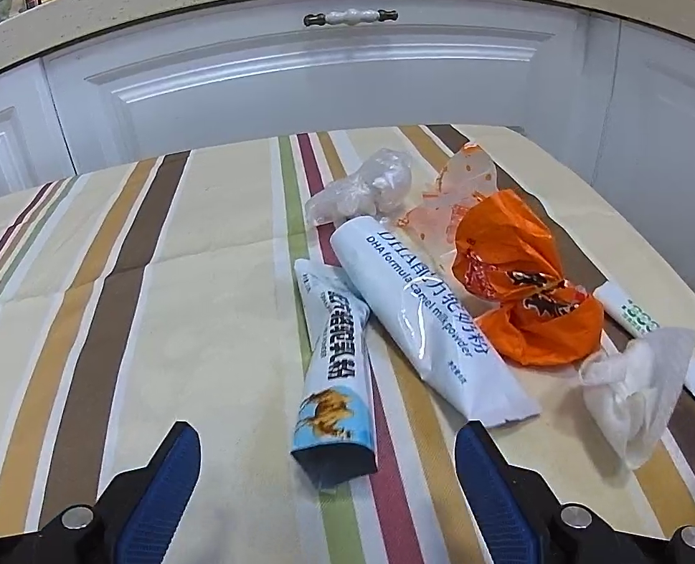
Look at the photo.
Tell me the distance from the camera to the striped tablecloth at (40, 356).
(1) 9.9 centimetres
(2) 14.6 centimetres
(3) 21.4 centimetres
3

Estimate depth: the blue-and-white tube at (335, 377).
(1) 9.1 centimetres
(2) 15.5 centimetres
2

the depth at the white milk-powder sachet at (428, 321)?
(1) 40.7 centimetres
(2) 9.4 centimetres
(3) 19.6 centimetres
3

